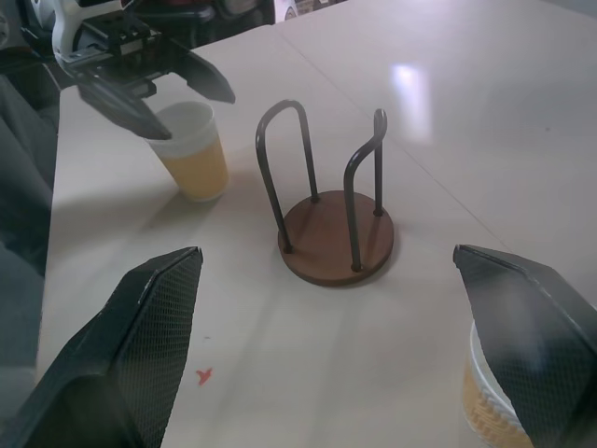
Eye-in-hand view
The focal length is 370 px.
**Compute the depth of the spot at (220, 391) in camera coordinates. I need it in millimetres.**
259

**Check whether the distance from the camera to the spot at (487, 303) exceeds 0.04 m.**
Yes

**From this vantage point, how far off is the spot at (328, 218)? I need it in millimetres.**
344

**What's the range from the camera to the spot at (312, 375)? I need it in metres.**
0.258

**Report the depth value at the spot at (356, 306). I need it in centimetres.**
28.8

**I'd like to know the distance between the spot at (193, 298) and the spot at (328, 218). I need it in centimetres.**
25.6

